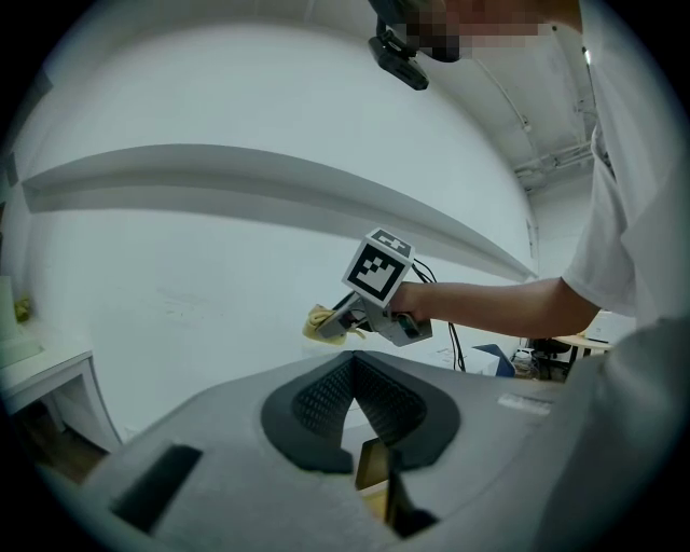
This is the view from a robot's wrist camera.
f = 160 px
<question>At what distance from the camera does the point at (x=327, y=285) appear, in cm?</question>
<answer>58.2 cm</answer>
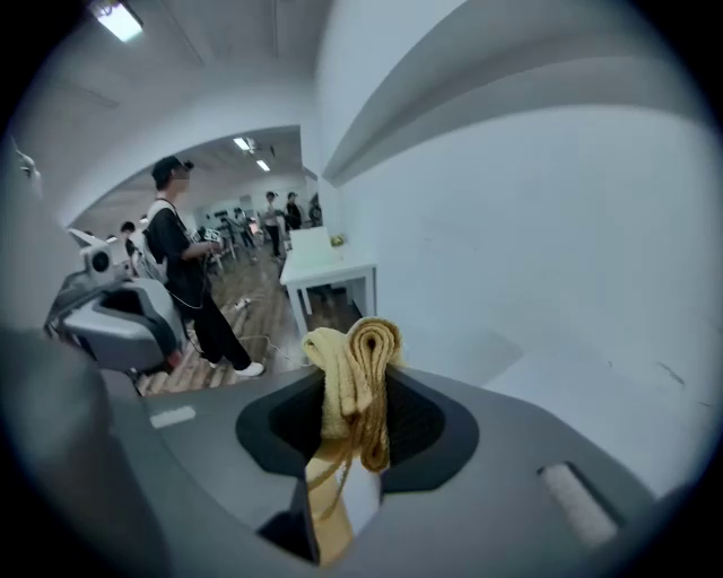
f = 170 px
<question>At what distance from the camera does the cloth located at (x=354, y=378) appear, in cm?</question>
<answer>8.9 cm</answer>
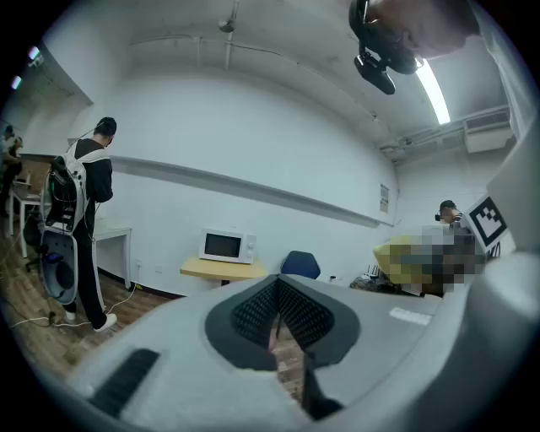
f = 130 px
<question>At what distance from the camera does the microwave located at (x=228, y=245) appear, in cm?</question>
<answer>99.7 cm</answer>
